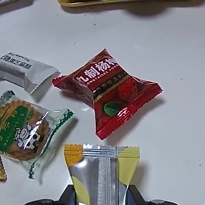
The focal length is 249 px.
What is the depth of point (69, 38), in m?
0.268
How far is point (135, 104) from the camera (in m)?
0.201
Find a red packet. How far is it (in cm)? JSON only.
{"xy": [108, 90], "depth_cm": 19.1}
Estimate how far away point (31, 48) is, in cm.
27.3
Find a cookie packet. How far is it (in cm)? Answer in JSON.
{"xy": [20, 132], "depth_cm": 20.4}
